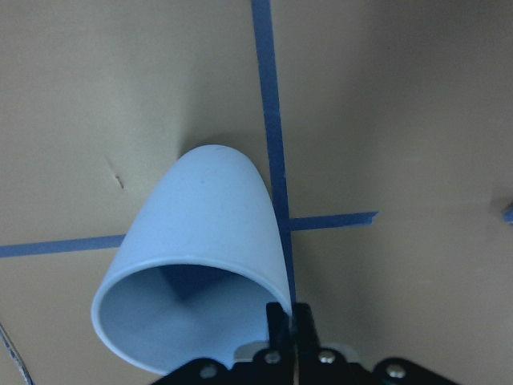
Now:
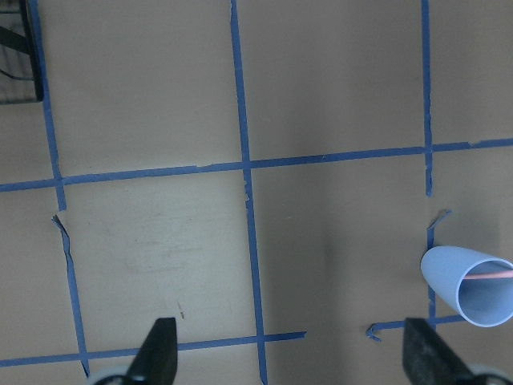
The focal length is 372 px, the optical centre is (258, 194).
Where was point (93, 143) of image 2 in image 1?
out of view
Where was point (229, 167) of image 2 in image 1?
out of view
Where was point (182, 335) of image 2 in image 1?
[126, 219]
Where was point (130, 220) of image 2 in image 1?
out of view
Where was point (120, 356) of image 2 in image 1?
[20, 255]
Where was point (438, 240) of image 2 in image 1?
out of view
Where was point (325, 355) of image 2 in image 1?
[410, 255]
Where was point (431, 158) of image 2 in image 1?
out of view
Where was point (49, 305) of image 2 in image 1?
out of view
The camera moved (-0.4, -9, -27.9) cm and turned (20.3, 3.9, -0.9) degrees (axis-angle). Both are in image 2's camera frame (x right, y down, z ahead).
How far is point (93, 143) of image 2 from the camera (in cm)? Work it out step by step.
In image 1: out of view, so can't triangulate
Estimated depth ≈ 47.2 cm
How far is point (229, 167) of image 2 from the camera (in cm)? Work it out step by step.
In image 1: out of view, so can't triangulate
Estimated depth ≈ 48.3 cm
